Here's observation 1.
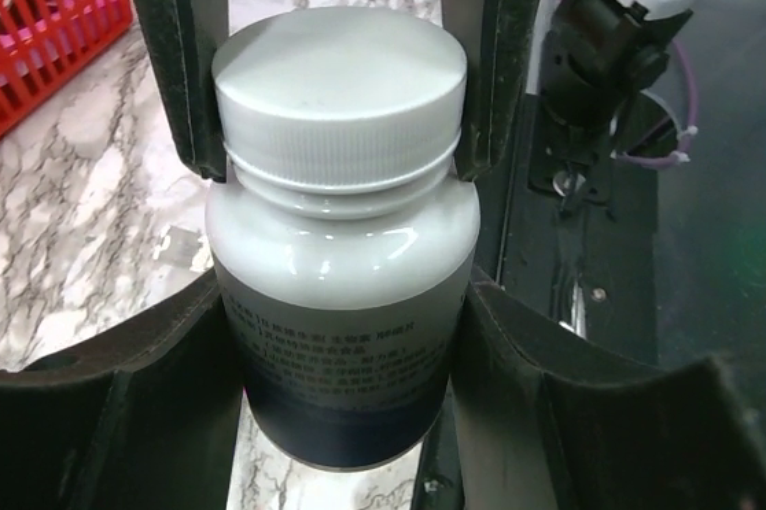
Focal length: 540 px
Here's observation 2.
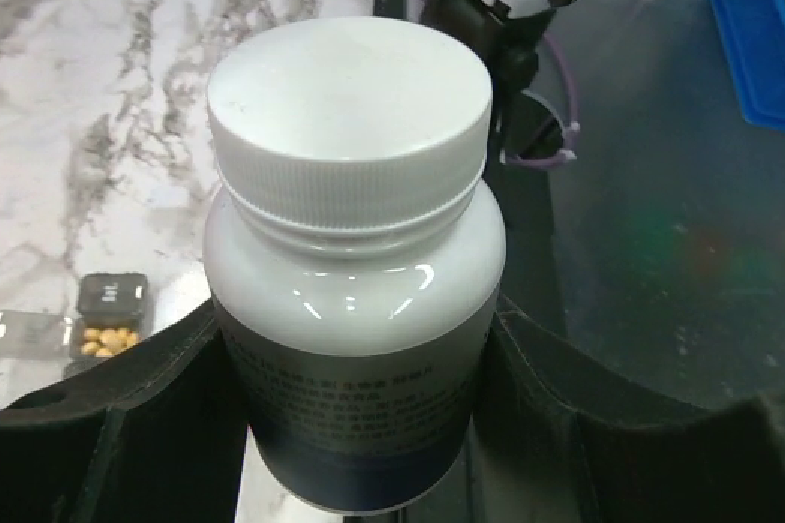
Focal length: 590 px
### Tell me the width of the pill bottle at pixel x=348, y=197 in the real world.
4.6 centimeters

